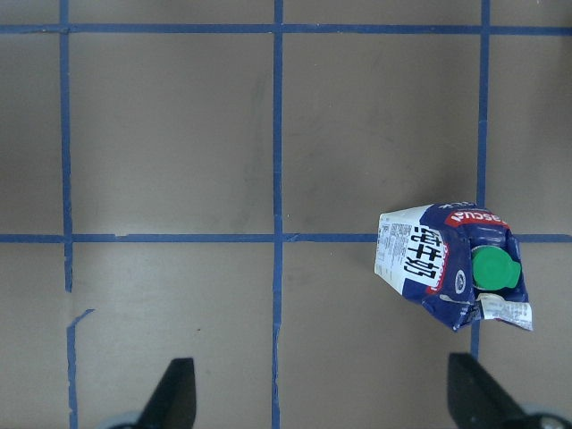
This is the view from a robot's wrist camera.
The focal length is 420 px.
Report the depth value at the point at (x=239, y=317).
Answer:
49.3 centimeters
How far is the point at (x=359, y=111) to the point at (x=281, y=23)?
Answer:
13.3 centimeters
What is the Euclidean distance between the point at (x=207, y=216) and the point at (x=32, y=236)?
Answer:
20.6 centimeters
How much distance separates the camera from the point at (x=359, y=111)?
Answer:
47.7 centimeters
